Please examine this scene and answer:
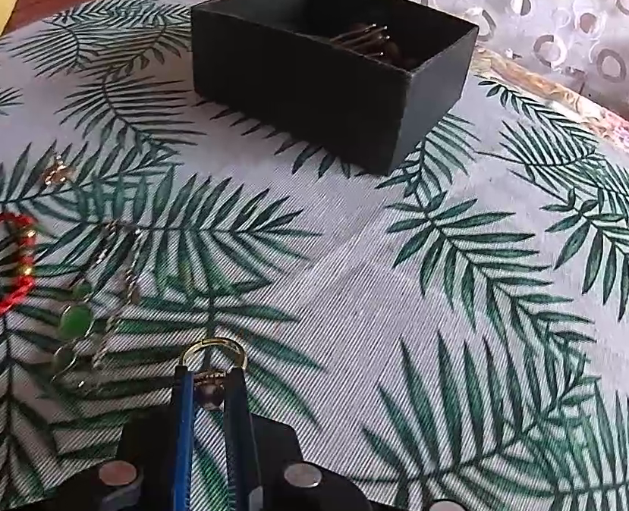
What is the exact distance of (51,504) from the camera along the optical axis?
2.43 inches

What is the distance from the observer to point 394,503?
0.122 metres

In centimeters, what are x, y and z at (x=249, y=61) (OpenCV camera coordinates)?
(-3.0, -10.0, 22.5)

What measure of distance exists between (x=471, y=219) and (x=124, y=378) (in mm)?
166

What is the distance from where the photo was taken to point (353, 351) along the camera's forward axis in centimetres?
15.7

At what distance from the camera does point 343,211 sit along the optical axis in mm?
205

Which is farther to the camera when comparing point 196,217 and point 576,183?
point 576,183

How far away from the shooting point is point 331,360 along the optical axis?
153mm

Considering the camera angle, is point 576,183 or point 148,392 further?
point 576,183

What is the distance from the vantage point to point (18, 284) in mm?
150

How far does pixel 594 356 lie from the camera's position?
170 millimetres

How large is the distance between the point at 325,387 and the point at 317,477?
0.066m

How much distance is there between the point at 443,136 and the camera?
10.46 inches

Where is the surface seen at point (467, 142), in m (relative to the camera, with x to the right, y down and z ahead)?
(0.094, -0.066, 0.265)

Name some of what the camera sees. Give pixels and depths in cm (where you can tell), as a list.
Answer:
- gold ring [211,356]
- small gold ornament [58,170]: 20.1 cm
- black box [333,67]: 20.1 cm
- leaf-print cloth [514,364]: 16.2 cm

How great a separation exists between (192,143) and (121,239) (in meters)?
0.074

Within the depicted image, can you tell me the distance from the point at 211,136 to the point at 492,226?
0.149 metres

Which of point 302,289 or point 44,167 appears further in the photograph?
point 44,167
